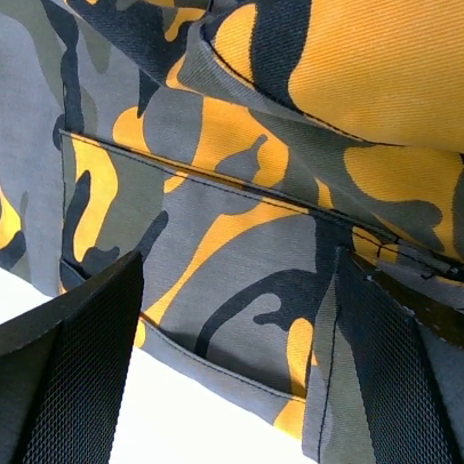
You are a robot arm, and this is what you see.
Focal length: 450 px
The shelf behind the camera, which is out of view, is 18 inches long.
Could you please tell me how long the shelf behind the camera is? 18 inches
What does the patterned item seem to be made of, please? Woven fabric
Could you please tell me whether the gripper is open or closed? The gripper is open, with a wide gap between its two fingers.
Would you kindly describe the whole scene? A piece of camouflage clothing in yellow-orange, grey and black lies folded on a white surface, with dark stitching along its seams. Two dark, textured gripper fingers reach in from the lower left and lower right.
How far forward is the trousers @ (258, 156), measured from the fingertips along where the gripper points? 4.2 centimetres
